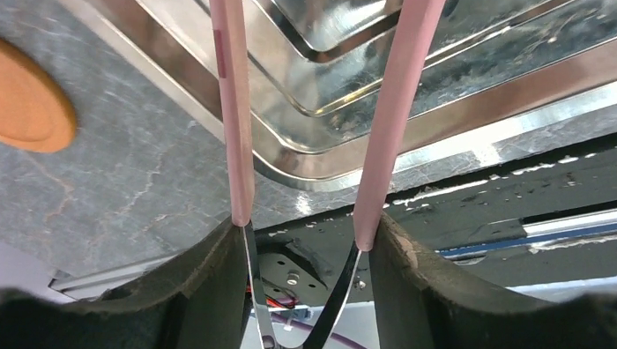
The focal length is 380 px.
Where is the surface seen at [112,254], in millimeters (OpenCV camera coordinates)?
(-195, 79, 380)

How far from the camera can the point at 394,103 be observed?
0.106 m

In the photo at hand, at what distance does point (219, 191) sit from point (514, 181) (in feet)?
0.577

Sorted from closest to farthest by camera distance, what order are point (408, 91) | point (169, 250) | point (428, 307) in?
point (428, 307) < point (408, 91) < point (169, 250)

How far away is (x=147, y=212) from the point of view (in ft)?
0.977

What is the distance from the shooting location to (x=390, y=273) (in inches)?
4.01

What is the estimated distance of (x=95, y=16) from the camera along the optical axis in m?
0.152

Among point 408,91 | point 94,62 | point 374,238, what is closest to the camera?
point 408,91

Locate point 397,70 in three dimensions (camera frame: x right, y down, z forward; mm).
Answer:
(24, -28, 104)

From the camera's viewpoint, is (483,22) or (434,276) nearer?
(434,276)

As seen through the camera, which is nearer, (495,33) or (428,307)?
(428,307)

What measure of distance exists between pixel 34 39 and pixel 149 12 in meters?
0.070

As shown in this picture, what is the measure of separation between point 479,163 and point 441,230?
0.209 feet

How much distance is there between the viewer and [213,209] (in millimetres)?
273

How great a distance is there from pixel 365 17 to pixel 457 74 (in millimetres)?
44

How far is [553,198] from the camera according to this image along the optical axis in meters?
0.196

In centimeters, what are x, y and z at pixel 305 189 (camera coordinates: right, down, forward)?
(-0.2, 0.9, 21.4)

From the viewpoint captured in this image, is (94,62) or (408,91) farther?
(94,62)

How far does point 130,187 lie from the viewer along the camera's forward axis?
273mm

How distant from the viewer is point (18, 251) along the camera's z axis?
0.493 metres

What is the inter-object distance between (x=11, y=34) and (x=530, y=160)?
257mm

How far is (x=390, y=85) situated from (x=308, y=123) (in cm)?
8.7

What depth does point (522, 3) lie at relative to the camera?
0.127 meters
